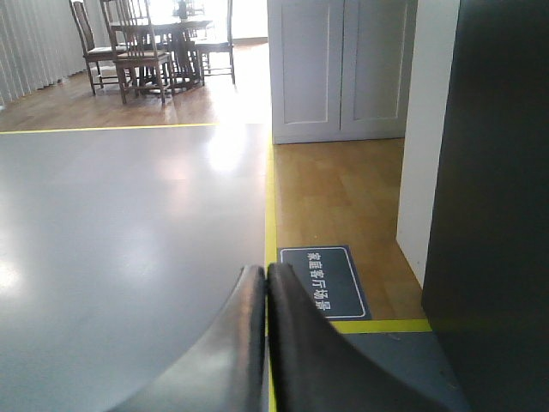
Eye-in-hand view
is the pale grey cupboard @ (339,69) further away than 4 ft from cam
Yes
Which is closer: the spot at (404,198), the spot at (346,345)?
spot at (346,345)
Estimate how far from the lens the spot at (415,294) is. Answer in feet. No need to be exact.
5
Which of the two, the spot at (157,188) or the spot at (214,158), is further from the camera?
spot at (214,158)
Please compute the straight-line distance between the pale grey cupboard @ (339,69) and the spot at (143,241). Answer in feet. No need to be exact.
5
